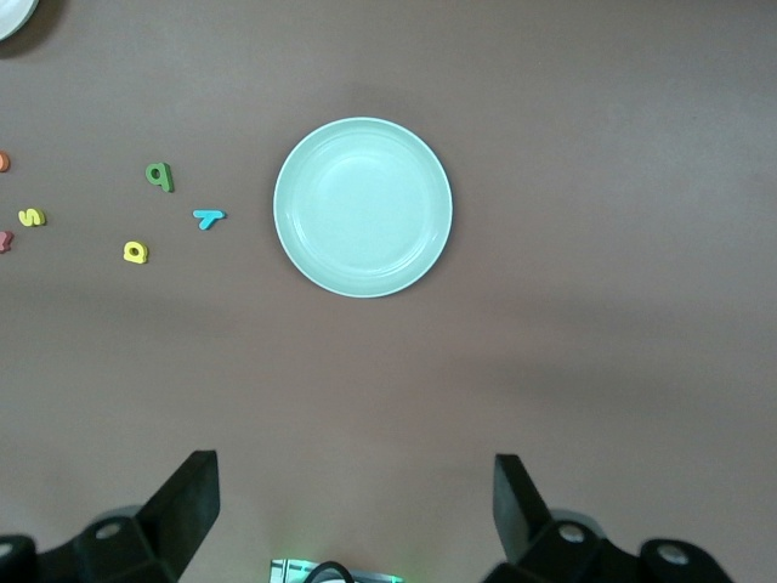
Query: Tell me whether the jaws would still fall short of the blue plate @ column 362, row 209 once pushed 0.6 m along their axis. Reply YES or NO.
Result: NO
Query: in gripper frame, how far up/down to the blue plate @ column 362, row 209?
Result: up 0.111 m
